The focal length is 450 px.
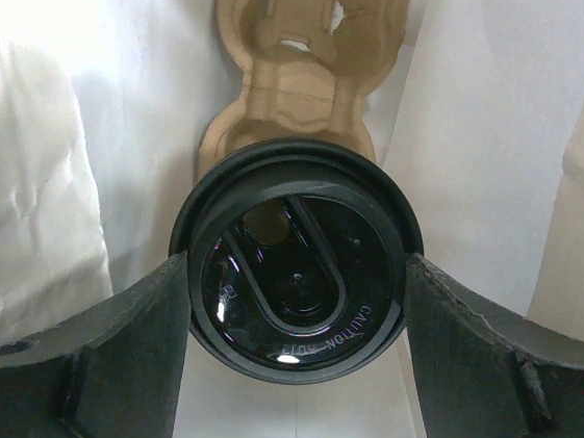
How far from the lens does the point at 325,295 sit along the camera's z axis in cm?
14.7

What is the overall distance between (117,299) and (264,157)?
62 millimetres

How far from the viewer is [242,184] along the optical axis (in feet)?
0.452

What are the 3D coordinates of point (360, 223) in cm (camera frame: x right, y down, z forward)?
(2.1, 0.1, 13.9)

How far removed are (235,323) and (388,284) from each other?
51 mm

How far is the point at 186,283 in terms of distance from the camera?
0.136 m

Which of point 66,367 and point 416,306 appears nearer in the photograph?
point 66,367

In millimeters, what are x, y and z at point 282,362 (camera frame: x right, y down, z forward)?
(-3, 48, 151)

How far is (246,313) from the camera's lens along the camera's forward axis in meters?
0.147

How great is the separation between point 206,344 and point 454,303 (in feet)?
0.292

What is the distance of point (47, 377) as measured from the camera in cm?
6.3

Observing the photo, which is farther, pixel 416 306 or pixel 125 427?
pixel 416 306

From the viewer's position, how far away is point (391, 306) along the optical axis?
0.474 feet

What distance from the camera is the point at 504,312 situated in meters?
0.094

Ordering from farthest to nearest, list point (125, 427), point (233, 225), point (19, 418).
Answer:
point (233, 225)
point (125, 427)
point (19, 418)

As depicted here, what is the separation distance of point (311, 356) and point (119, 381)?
0.076 meters

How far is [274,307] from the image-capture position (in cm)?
14.7

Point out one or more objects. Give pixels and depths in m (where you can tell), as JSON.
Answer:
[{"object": "pulp cup carrier", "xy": [302, 76]}, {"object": "lidded coffee cup", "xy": [297, 300], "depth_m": 0.148}]
